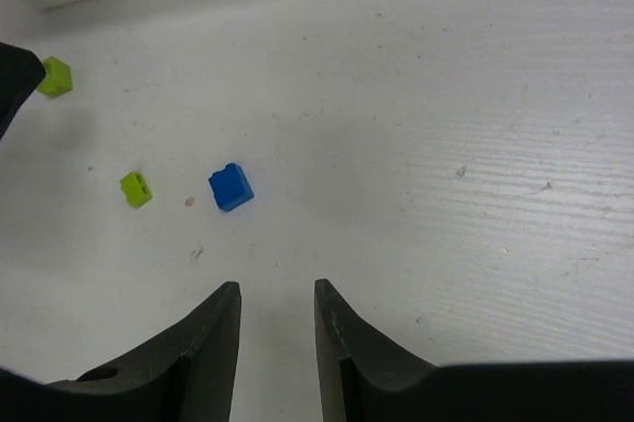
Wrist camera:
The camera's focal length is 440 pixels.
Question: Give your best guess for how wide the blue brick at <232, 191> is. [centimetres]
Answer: 1.7 centimetres

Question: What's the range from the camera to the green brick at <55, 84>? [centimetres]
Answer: 25.1 centimetres

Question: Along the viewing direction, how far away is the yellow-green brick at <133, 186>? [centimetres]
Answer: 22.7 centimetres

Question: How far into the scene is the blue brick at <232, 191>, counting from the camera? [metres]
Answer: 0.206 metres

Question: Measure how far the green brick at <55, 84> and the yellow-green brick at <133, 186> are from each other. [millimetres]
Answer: 86 millimetres

